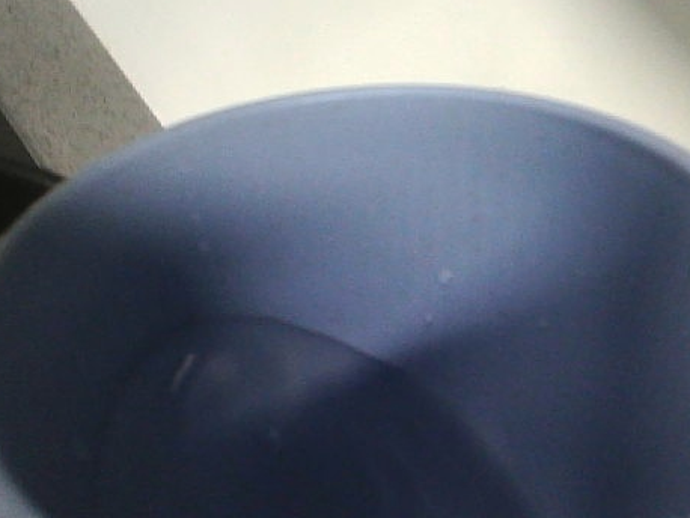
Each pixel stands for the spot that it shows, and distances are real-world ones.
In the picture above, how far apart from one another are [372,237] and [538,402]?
40mm

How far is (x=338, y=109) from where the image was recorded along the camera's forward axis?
115mm

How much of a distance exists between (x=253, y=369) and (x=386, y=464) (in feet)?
0.097

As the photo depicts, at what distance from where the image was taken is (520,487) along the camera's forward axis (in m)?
0.129

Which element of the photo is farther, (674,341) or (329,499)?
(329,499)

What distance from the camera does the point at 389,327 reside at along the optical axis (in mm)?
133

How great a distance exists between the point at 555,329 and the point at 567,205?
21 mm

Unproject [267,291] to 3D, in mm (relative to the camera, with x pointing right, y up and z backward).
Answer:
(-13, -5, -126)

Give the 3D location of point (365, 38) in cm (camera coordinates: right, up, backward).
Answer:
(1.1, 11.7, -38.9)

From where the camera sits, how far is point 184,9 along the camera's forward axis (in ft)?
1.504

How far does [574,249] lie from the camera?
11.6cm

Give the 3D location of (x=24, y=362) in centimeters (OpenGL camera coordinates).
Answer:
(-4.0, -1.3, -9.6)

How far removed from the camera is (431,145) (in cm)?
11.6

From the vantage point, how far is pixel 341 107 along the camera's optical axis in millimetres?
115

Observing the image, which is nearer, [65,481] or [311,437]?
[65,481]

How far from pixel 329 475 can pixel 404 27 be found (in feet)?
0.955

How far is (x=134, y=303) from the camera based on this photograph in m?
0.113

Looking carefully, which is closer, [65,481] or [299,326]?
[65,481]

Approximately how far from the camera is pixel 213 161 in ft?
0.375
